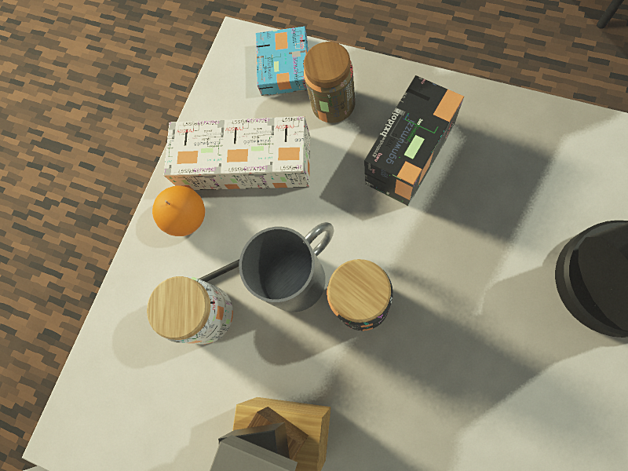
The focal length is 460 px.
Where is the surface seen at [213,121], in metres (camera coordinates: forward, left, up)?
(0.607, 0.132, 0.149)

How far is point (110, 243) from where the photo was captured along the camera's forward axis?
1.525m

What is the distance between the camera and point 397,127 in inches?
21.54

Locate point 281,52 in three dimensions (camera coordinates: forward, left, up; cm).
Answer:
(65.4, 4.6, 25.8)

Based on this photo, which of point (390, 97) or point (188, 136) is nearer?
point (188, 136)

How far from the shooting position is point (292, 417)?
47.1cm

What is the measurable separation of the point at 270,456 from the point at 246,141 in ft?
1.239

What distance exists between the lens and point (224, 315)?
22.04 inches

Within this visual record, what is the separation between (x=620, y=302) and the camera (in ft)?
1.480

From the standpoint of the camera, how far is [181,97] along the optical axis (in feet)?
5.350

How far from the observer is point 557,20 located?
5.006 ft

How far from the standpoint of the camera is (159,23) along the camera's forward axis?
1.722 metres

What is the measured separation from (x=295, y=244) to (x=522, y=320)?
286 millimetres

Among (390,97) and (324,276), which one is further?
(390,97)

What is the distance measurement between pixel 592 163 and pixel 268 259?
0.429 m

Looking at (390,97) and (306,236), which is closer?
(306,236)

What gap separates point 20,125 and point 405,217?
1651 mm
